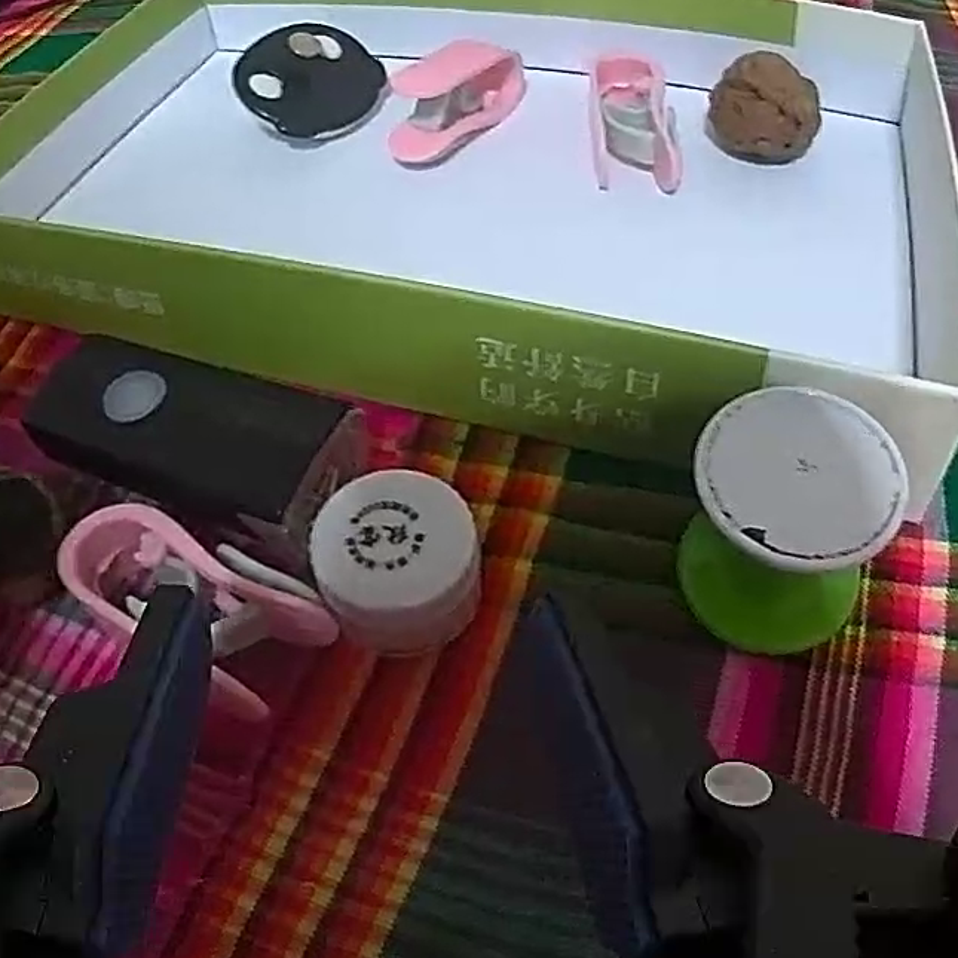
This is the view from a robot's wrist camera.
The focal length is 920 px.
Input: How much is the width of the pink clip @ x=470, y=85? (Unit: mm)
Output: 25
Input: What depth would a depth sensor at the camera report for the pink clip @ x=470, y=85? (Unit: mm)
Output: 242
